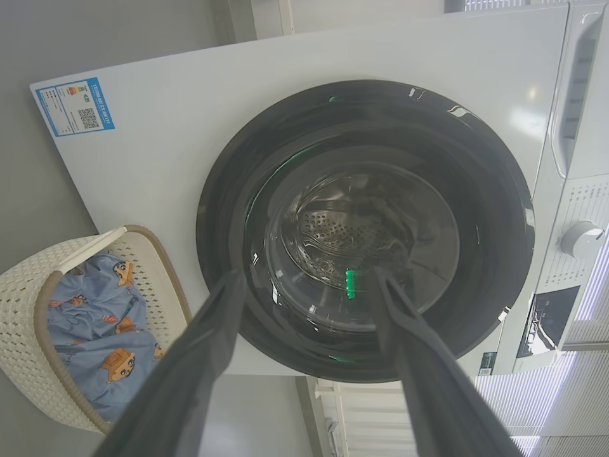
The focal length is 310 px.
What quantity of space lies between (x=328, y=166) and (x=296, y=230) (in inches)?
5.31

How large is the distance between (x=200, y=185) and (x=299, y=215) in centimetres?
15.2

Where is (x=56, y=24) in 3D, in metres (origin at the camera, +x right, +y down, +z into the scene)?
(-0.394, -0.324, 0.477)

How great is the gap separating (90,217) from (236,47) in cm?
39.0

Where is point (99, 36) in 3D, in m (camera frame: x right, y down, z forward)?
(-0.375, -0.351, 0.556)

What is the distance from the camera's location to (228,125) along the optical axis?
0.399 metres

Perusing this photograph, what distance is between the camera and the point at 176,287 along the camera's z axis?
0.548 metres

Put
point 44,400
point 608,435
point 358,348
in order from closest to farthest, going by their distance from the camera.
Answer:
point 44,400, point 358,348, point 608,435

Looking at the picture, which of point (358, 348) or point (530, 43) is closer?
point (530, 43)

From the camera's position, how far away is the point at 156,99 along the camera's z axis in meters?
0.397

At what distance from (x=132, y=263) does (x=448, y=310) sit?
50.1 cm

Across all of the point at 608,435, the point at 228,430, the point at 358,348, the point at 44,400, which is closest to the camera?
the point at 44,400

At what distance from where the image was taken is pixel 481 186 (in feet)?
1.201

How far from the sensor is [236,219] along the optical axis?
0.440 m

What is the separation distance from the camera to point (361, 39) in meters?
0.330

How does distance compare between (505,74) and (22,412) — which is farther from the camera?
(22,412)

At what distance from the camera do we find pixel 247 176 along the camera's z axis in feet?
1.309

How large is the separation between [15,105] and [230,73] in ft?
1.031

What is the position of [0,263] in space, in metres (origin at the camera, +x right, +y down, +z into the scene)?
(-0.389, 0.045, 0.396)

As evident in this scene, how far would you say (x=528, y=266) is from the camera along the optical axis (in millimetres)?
395

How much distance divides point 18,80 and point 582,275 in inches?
33.58

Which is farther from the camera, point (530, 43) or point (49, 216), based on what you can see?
point (49, 216)

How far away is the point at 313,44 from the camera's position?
1.116 feet
